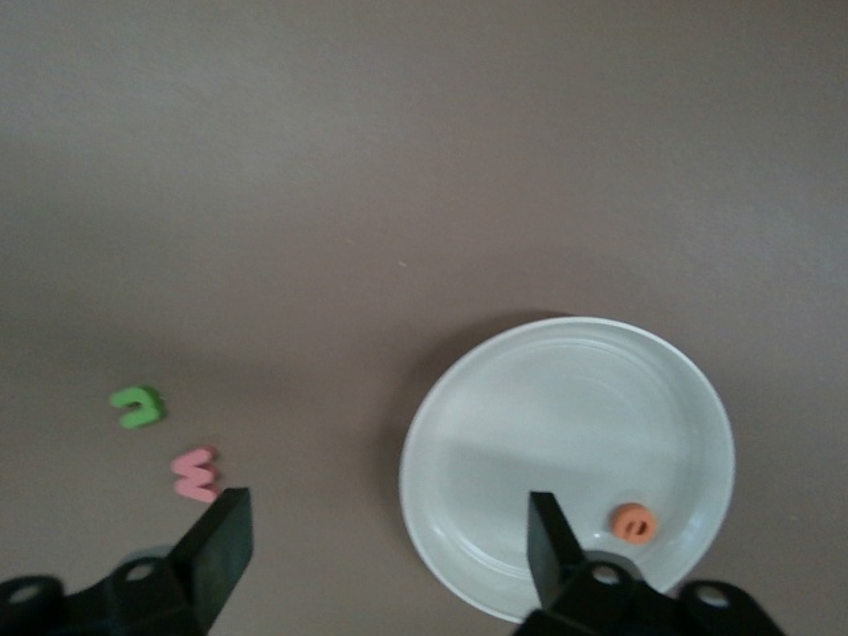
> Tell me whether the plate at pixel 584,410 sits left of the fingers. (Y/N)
N
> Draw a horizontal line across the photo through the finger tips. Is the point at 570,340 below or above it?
The point at 570,340 appears above the finger tips in the photo.
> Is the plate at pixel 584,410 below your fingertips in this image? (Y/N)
N.
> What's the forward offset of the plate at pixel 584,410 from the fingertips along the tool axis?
Roughly 15.0 cm ahead of the tips.
